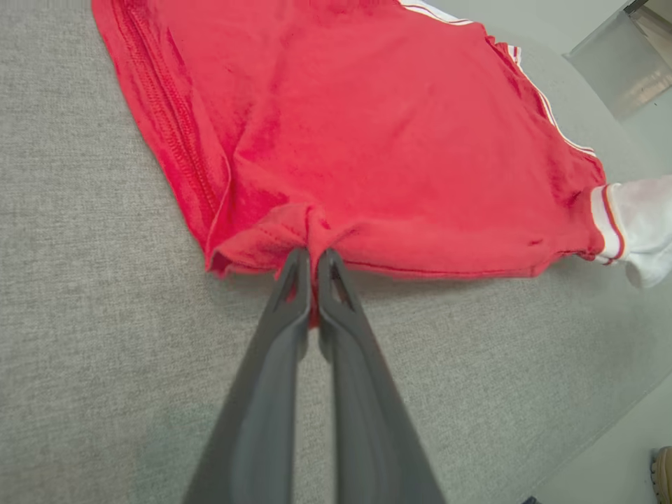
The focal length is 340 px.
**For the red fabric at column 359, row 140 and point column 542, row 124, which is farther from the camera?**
The farther one is point column 542, row 124.

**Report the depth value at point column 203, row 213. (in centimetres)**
It's 16.2 cm away.

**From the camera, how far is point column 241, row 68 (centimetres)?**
21.3 cm from the camera.

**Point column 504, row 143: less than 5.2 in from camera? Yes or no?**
no

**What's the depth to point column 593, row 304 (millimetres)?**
Roughly 307 mm.

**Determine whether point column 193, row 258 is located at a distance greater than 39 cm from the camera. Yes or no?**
no

